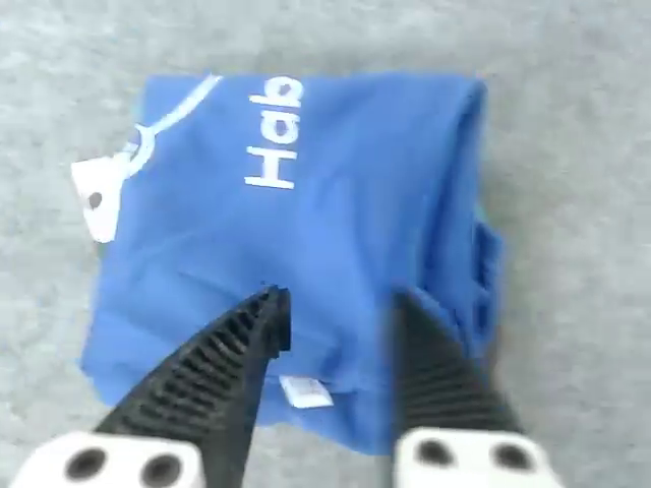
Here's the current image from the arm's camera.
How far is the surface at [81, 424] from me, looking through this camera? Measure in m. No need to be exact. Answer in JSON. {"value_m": 0.25}
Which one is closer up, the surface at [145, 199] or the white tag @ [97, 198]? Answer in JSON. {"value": "surface at [145, 199]"}
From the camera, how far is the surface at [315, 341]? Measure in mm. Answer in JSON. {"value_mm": 192}
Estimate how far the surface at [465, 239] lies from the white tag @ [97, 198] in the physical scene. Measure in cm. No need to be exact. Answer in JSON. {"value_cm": 19}
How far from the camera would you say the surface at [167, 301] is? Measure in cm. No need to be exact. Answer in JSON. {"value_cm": 19}
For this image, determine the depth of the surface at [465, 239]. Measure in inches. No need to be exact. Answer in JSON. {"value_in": 7}
